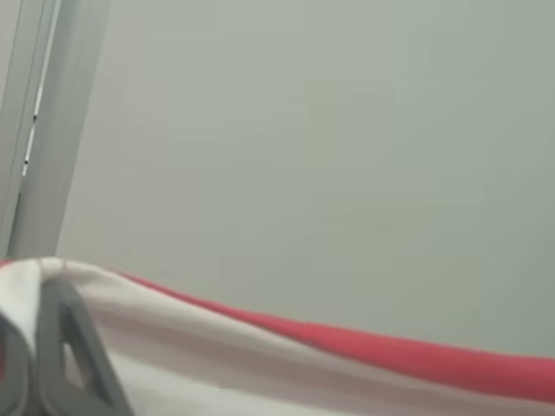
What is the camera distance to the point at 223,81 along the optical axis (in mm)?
605

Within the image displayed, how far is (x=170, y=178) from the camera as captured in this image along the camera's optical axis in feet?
1.93

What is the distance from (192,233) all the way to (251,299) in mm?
104

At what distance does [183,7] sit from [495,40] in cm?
40.5

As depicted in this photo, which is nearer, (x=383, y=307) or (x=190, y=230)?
(x=190, y=230)

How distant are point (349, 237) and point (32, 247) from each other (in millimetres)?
345

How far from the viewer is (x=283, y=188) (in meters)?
0.68

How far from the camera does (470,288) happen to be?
0.90 meters

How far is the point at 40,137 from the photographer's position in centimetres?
49.6

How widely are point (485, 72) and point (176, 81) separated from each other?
39.7 centimetres

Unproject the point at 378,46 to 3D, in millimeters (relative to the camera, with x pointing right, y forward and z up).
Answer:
(91, 721, 155)

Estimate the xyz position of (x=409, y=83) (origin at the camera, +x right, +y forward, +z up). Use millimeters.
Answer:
(124, 761, 124)

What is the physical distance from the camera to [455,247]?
867mm

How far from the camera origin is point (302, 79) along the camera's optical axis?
2.178ft

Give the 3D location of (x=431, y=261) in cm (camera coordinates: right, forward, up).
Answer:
(15.9, 84.3, -5.9)

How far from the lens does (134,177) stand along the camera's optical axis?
56.4 cm

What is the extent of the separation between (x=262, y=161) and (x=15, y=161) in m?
0.24

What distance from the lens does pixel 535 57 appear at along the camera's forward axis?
89.3 cm

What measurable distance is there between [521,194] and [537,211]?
0.05 meters
